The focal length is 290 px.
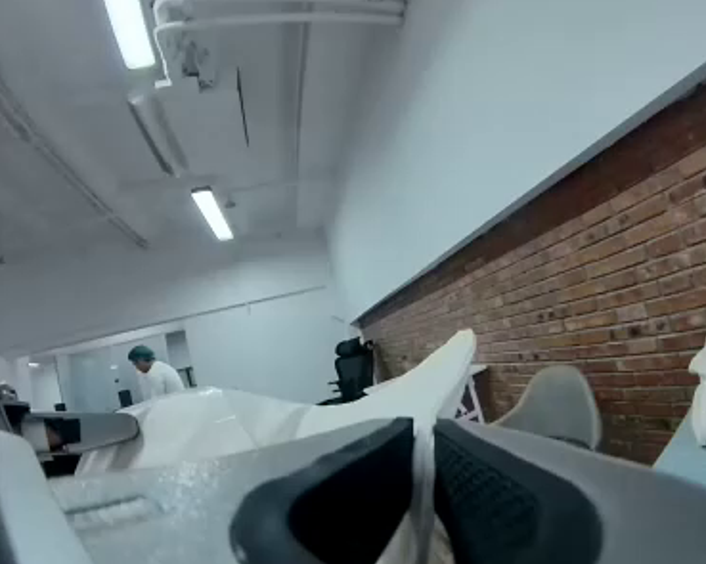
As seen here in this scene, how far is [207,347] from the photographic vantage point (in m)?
4.22

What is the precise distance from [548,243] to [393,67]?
4.761 ft

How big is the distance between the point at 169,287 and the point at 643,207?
5226 millimetres

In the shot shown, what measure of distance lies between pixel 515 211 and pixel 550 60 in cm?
61.6

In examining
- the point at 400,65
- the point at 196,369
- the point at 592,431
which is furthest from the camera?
the point at 196,369

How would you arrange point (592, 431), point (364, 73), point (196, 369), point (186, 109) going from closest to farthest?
1. point (592, 431)
2. point (186, 109)
3. point (364, 73)
4. point (196, 369)

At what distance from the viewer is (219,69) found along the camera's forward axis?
1667 millimetres

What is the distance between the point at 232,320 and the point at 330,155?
2.80 metres

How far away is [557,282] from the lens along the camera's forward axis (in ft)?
3.10

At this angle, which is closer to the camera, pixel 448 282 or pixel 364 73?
pixel 448 282

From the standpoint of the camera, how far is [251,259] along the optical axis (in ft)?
15.15

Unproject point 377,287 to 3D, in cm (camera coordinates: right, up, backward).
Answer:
(23.3, -5.5, -274.7)

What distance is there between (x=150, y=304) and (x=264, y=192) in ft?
8.38

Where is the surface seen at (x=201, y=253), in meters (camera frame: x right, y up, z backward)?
(-2.391, 0.438, -4.473)

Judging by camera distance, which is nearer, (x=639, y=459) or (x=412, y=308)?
(x=639, y=459)

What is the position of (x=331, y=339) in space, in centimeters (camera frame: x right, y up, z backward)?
(-34.2, -89.8, -455.9)

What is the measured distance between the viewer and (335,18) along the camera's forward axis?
127.2cm

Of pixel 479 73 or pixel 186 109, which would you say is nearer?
pixel 479 73

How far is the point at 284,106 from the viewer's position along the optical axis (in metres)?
2.40

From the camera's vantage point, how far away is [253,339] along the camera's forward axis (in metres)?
4.36

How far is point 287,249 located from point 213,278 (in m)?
1.24

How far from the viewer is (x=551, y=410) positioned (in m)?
0.85

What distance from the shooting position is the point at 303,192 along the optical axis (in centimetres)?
376.5
